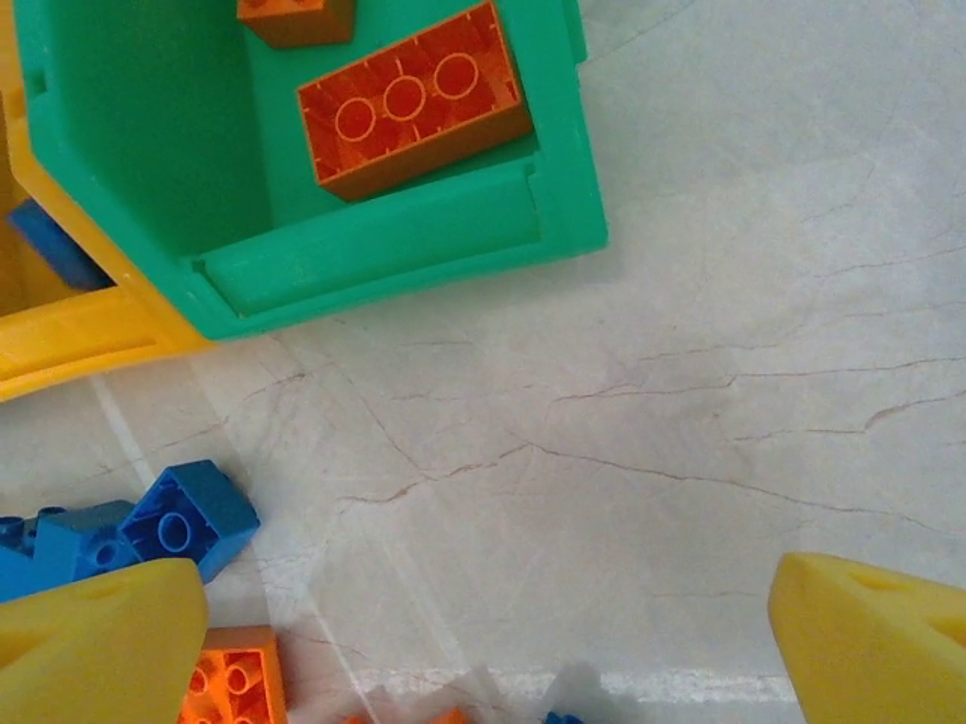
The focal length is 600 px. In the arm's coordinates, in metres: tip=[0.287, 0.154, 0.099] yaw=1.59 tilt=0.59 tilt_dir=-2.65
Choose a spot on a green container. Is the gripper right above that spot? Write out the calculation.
Green container: at (166, 124)
Going straight down, the gripper lands at: (570, 497)
Gap right in the picture ≈ -0.101 m
Gap up in the picture ≈ 0.107 m
Picture right, in the arm's axes = (cos(yaw), sin(yaw)) = (cos(1.59), sin(1.59)) = (-0.019, 1.000)
Picture up, in the arm's axes = (-sin(yaw), cos(yaw)) = (-1.000, -0.019)
Move = gap right × picture right + gap up × picture up = -0.101 × (-0.019, 1.000) + 0.107 × (-1.000, -0.019) = (-0.105, -0.103) m
Goal = tip + move = (0.287, 0.154) + (-0.105, -0.103) = (0.182, 0.051) m
Distance to move = √((-0.105)² + (-0.103)²) = 0.147 m
Lined up (within 0.02 m)? 0.147 ≥ 0.02, so no
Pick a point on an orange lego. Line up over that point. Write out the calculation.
Orange lego: at (433, 98)
Going straight down, the gripper lands at: (570, 497)
Gap right in the picture ≈ -0.032 m
Gap up in the picture ≈ 0.116 m
Picture right, in the arm's axes = (cos(yaw), sin(yaw)) = (cos(1.59), sin(1.59)) = (-0.019, 1.000)
Picture up, in the arm's axes = (-sin(yaw), cos(yaw)) = (-1.000, -0.019)
Move = gap right × picture right + gap up × picture up = -0.032 × (-0.019, 1.000) + 0.116 × (-1.000, -0.019) = (-0.115, -0.034) m
Goal = tip + move = (0.287, 0.154) + (-0.115, -0.034) = (0.172, 0.120) m
Distance to move = √((-0.115)² + (-0.034)²) = 0.120 m
Lined up before moving (within 0.02 m)? 0.120 ≥ 0.02, so no
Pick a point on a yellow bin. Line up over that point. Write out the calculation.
Yellow bin: at (62, 332)
Going straight down, the gripper lands at: (570, 497)
Gap right in the picture ≈ -0.152 m
Gap up in the picture ≈ 0.052 m
Picture right, in the arm's axes = (cos(yaw), sin(yaw)) = (cos(1.59), sin(1.59)) = (-0.019, 1.000)
Picture up, in the arm's axes = (-sin(yaw), cos(yaw)) = (-1.000, -0.019)
Move = gap right × picture right + gap up × picture up = -0.152 × (-0.019, 1.000) + 0.052 × (-1.000, -0.019) = (-0.049, -0.153) m
Goal = tip + move = (0.287, 0.154) + (-0.049, -0.153) = (0.238, 0.001) m
Distance to move = √((-0.049)² + (-0.153)²) = 0.161 m
Lined up before moving (within 0.02 m)? 0.161 ≥ 0.02, so no
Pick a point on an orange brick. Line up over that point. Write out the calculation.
Orange brick: at (287, 23)
Going straight down, the gripper lands at: (570, 497)
Gap right in the picture ≈ -0.083 m
Gap up in the picture ≈ 0.151 m
Picture right, in the arm's axes = (cos(yaw), sin(yaw)) = (cos(1.59), sin(1.59)) = (-0.019, 1.000)
Picture up, in the arm's axes = (-sin(yaw), cos(yaw)) = (-1.000, -0.019)
Move = gap right × picture right + gap up × picture up = -0.083 × (-0.019, 1.000) + 0.151 × (-1.000, -0.019) = (-0.149, -0.086) m
Goal = tip + move = (0.287, 0.154) + (-0.149, -0.086) = (0.138, 0.068) m
Distance to move = √((-0.149)² + (-0.086)²) = 0.172 m
Lined up before moving (within 0.02 m)? 0.172 ≥ 0.02, so no
